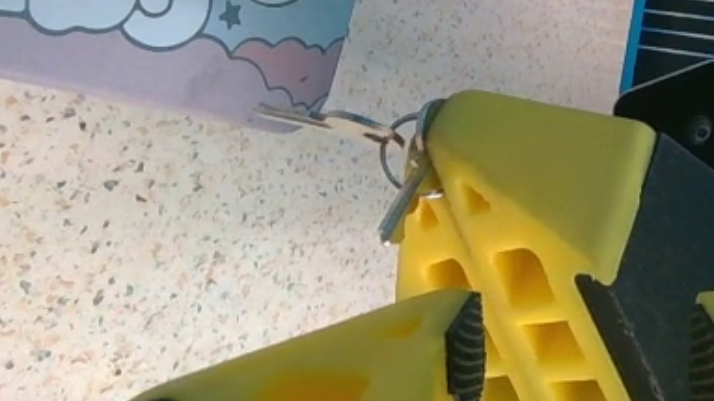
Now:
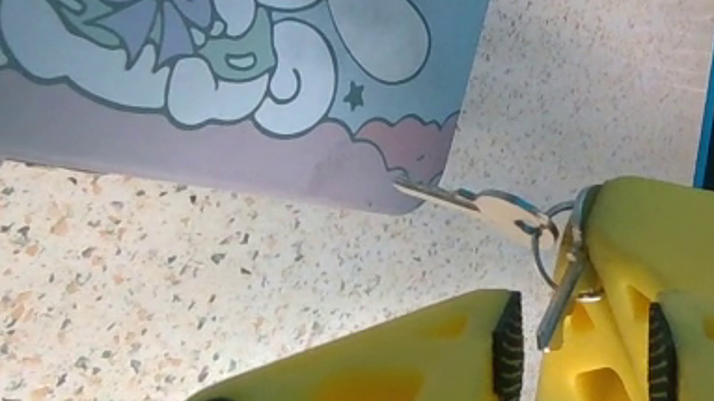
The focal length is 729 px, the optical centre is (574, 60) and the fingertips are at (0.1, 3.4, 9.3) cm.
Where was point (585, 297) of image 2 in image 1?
[428, 196]
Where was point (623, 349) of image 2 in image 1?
[462, 241]
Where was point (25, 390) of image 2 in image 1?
out of view
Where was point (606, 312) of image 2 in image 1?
[447, 208]
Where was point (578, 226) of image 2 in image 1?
[421, 135]
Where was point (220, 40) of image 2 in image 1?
out of view
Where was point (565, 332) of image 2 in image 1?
[409, 229]
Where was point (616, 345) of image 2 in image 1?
[456, 237]
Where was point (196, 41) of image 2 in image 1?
out of view
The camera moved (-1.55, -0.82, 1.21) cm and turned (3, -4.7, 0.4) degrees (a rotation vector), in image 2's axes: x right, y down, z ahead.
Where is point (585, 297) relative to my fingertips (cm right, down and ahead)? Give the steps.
Match in image 1: (428, 196)
Lens distortion: small
Corrected for the turn = (428, 196) rotated by (-3, 4.7, -0.4) degrees = (489, 235)
Disparity in x = 489 − 585 = -96 px
Pixels from centre = 489 − 574 = -85 px
Depth = (focal length × move right − pixels from centre × move ahead) / disparity = (729 × (-1.55) − (-85) × 1.21) / (-96) = (-1129.95 − (-102.85)) / (-96) = -1027.1 / (-96) = 10.7 cm
Right of the camera = (x − centre x) × depth / focal length = (585 − 574) × 10.7 / 729 = 0.2 cm
Down from the camera = (y − centre y) × depth / focal length = (297 − 60) × 10.7 / 729 = 3.5 cm
Offset = (right, down, depth) − fingertips = (0.2, 3.5, 10.7) − (0.1, 3.4, 9.3) = (0.1, 0.1, 1.4) cm
Between the fingers? maybe
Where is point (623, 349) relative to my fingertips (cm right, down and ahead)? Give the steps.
Match in image 1: (462, 241)
Lens distortion: small
Corrected for the turn = (462, 241) rotated by (-3, 4.7, -0.4) degrees = (523, 281)
Disparity in x = 523 − 623 = -100 px
Pixels from centre = 523 − 574 = -51 px
Depth = (focal length × move right − pixels from centre × move ahead) / disparity = (729 × (-1.55) − (-51) × 1.21) / (-100) = (-1129.95 − (-61.71)) / (-100) = -1068.24 / (-100) = 10.7 cm
Right of the camera = (x − centre x) × depth / focal length = (623 − 574) × 10.7 / 729 = 0.7 cm
Down from the camera = (y − centre y) × depth / focal length = (349 − 60) × 10.7 / 729 = 4.2 cm
Offset = (right, down, depth) − fingertips = (0.7, 4.2, 10.7) − (0.1, 3.4, 9.3) = (0.6, 0.8, 1.4) cm
Between the fingers? maybe
